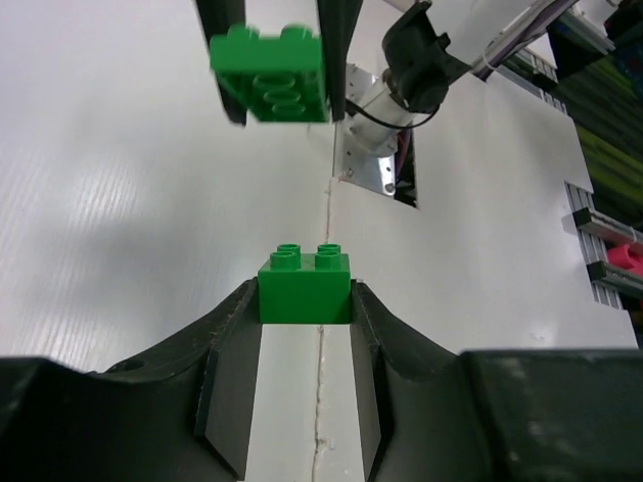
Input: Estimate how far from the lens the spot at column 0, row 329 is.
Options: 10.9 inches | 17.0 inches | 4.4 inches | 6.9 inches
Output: 10.9 inches
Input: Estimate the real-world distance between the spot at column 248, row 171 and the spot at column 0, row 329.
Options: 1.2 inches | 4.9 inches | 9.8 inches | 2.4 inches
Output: 9.8 inches
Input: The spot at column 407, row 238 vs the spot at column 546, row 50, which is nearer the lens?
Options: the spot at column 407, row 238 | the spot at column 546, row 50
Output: the spot at column 407, row 238
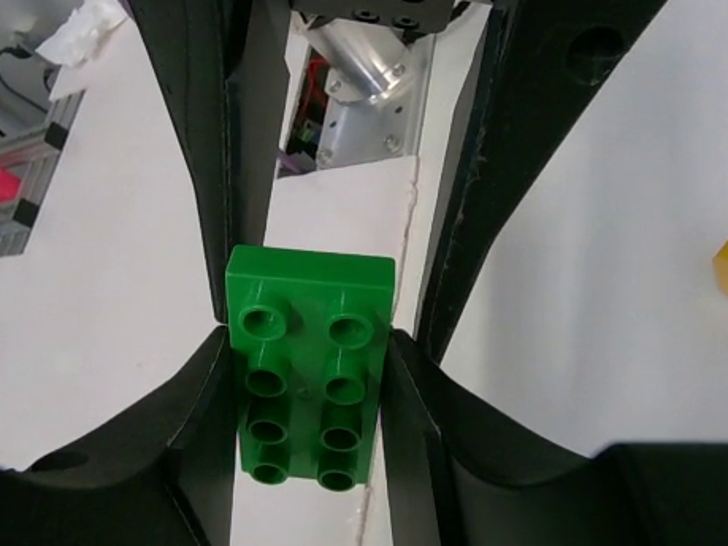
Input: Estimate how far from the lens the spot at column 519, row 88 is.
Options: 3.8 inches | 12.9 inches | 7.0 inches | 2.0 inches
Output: 3.8 inches
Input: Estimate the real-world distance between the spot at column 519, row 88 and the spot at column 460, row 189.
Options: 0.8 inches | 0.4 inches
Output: 0.8 inches
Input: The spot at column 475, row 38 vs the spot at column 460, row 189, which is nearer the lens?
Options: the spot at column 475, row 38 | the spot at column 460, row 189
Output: the spot at column 460, row 189
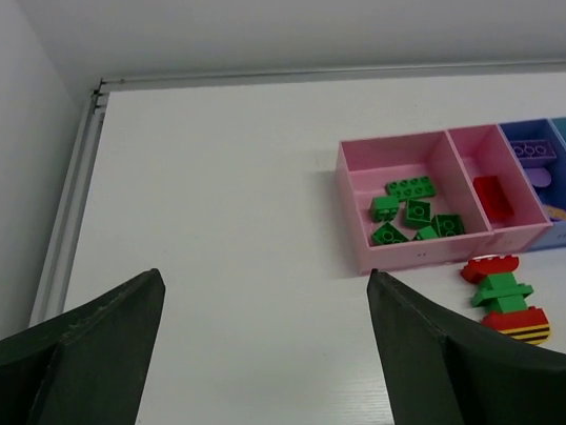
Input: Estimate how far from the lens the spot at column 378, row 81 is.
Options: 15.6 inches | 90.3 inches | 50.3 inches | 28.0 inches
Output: 28.0 inches
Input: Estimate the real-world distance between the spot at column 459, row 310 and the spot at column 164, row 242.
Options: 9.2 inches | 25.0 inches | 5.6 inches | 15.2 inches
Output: 15.2 inches
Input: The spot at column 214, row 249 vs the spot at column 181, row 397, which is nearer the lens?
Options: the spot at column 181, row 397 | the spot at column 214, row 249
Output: the spot at column 181, row 397
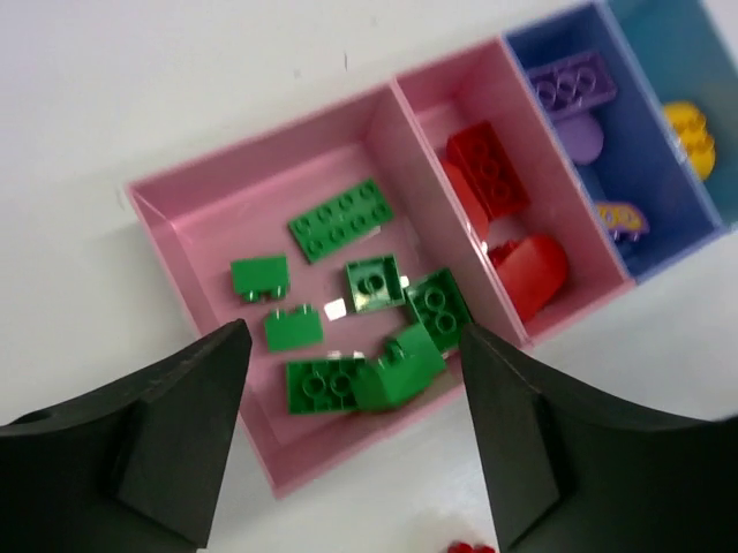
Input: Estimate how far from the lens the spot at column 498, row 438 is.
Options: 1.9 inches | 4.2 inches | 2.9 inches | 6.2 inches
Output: 4.2 inches
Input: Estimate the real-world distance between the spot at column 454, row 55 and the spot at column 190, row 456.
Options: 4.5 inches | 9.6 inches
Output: 9.6 inches
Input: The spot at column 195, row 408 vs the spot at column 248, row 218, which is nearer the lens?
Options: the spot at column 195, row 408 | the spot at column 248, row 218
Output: the spot at column 195, row 408
